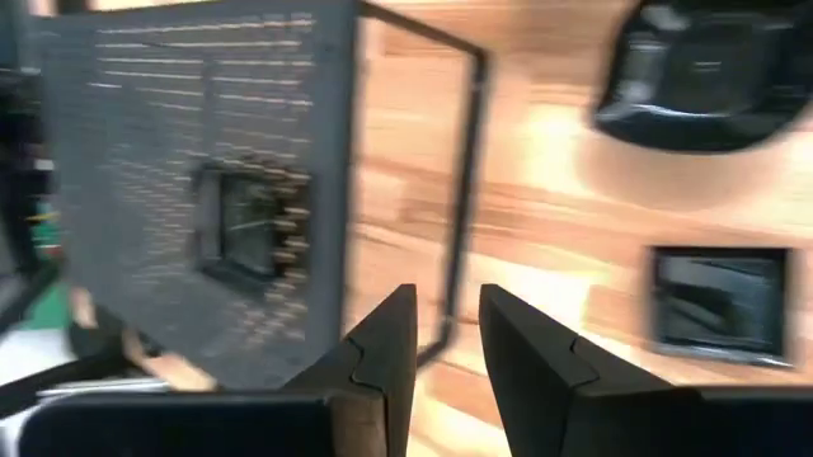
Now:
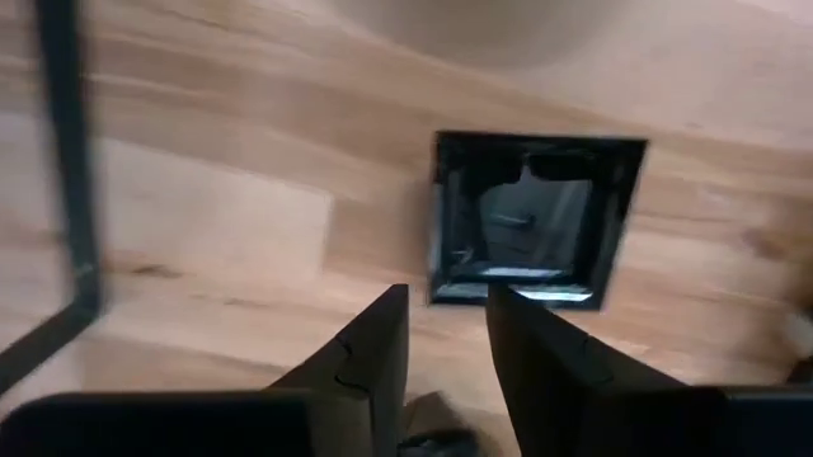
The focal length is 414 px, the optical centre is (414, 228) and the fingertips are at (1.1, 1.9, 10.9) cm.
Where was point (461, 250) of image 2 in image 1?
[676, 321]
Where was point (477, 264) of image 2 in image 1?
[688, 332]
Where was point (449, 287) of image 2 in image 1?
[667, 345]
